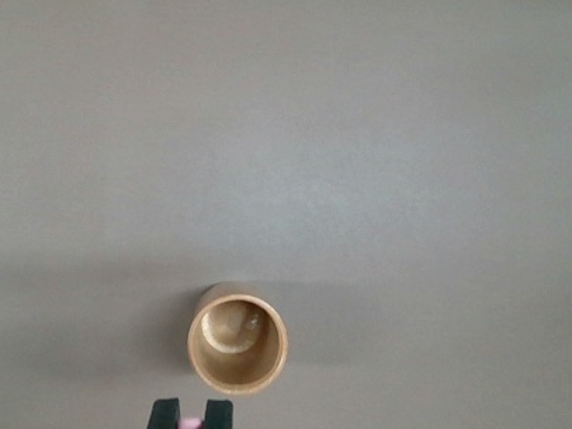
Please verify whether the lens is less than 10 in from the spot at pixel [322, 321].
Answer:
Nope
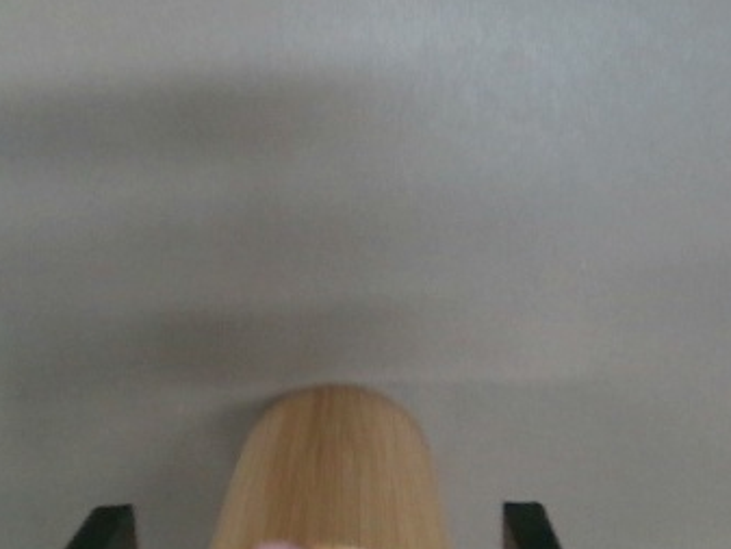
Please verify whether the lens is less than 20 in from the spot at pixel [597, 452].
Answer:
Yep
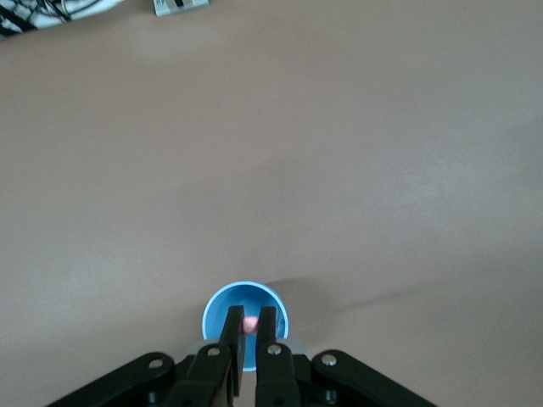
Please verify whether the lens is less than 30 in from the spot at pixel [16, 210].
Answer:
Yep
